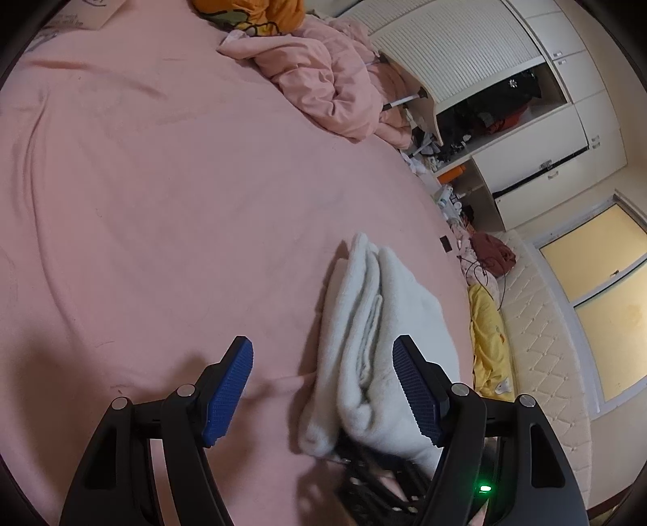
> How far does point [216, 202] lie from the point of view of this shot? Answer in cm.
20.2 cm
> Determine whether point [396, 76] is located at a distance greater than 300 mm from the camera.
yep
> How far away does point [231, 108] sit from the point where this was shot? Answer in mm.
270 mm
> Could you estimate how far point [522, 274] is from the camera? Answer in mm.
1181 mm
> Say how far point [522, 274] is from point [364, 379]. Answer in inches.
61.9 in
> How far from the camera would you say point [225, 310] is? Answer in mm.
171 mm
